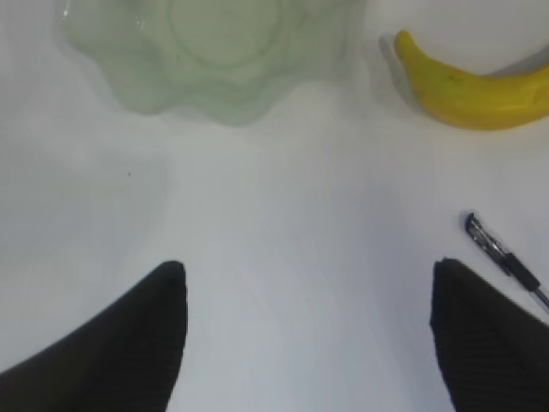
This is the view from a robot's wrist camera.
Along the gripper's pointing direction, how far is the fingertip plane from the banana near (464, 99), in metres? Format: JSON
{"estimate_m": 0.228}
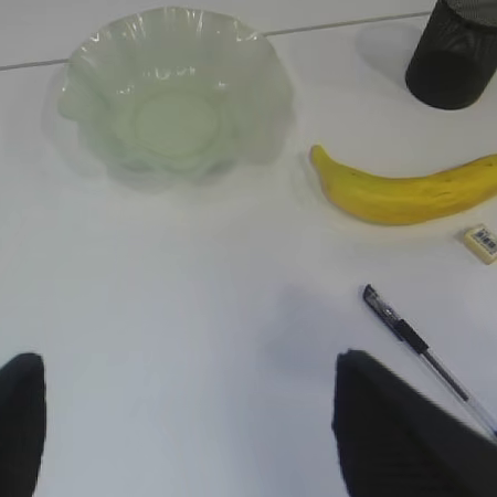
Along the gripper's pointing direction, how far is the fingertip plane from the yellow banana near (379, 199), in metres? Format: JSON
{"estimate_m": 0.359}
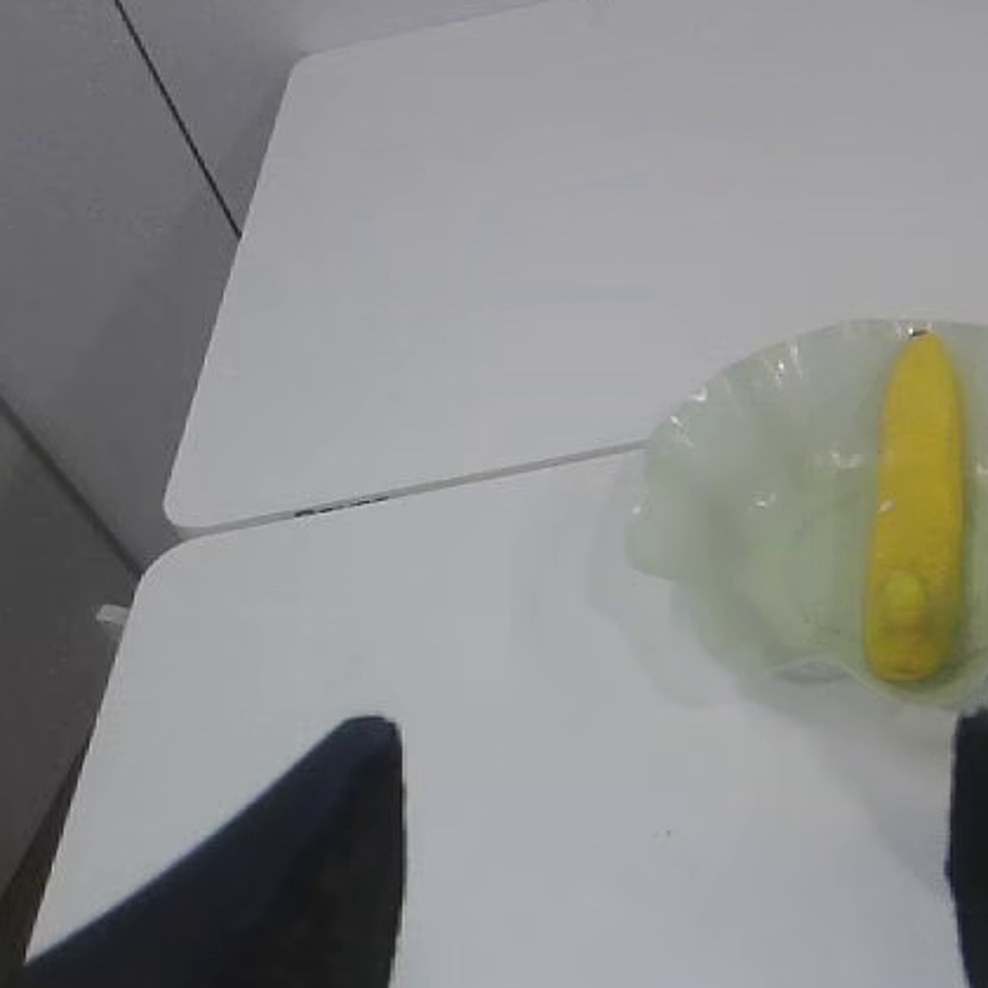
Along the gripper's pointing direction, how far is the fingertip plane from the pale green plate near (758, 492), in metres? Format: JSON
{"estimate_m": 0.409}
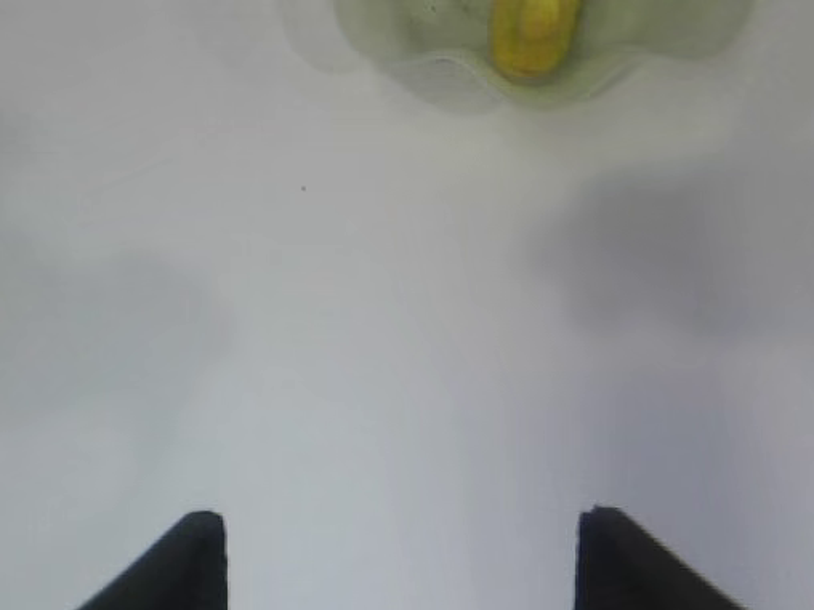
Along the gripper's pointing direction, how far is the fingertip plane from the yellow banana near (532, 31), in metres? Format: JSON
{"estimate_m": 0.210}
